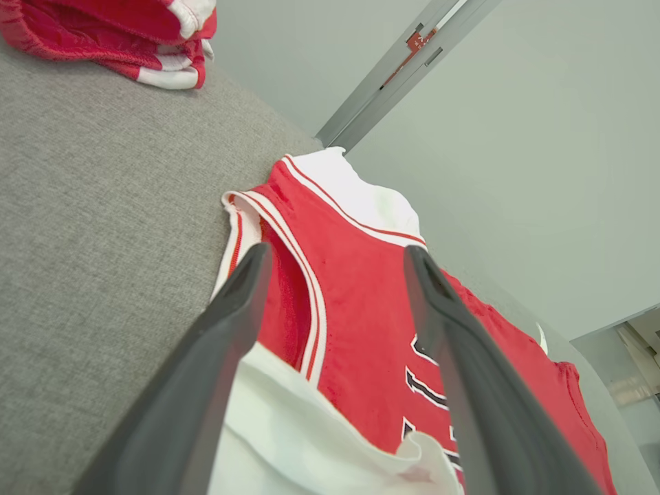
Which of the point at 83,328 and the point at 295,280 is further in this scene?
the point at 295,280

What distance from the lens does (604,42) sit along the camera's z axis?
511mm

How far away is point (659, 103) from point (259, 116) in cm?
72.1

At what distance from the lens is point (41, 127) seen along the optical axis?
0.14 metres

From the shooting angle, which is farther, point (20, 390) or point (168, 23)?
point (168, 23)

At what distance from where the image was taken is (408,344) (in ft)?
0.73

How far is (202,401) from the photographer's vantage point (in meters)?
0.06

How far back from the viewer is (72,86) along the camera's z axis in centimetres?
16.6

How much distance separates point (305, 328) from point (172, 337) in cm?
6.1

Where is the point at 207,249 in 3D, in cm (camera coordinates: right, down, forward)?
(-6.0, 0.1, 16.5)

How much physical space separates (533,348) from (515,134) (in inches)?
17.05

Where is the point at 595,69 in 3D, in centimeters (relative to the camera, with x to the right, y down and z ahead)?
(44.5, -29.9, 53.9)

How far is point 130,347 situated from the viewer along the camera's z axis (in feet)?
0.40

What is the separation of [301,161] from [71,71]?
149 millimetres

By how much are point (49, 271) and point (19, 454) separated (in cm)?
5.8

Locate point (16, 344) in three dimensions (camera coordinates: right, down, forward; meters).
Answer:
(-0.098, 0.030, 0.101)

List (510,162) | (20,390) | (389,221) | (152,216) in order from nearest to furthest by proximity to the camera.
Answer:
(20,390), (152,216), (389,221), (510,162)

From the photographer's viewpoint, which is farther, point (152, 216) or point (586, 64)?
point (586, 64)

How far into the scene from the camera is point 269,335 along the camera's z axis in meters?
0.16

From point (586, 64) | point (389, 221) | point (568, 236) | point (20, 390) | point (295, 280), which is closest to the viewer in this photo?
point (20, 390)

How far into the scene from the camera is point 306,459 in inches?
4.87

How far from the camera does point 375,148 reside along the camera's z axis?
65.8 centimetres

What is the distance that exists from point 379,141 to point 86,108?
21.59 inches
